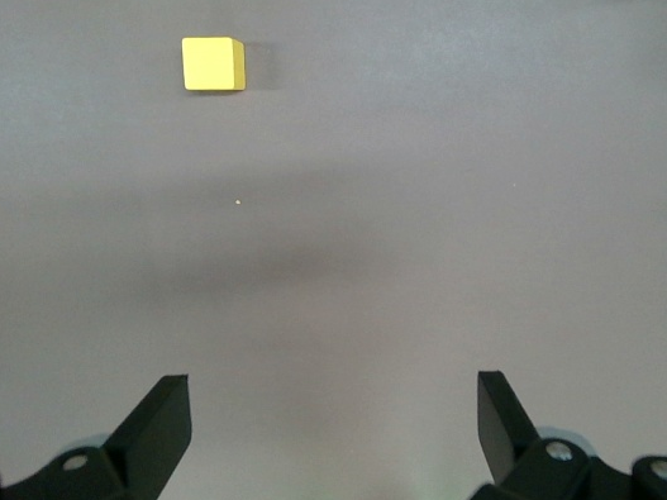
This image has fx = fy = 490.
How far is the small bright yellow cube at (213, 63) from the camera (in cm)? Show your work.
Physical span ≈ 5.7 cm
Edges: (184, 63), (243, 63)
Apparent span = 243 − 184 = 59 px
Distance = focal length × physical span ÷ apparent span = 490 × 5.7 ÷ 59 = 47.3 cm
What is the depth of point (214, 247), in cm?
56.6
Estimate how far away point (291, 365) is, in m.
0.595
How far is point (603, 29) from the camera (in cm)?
51.4
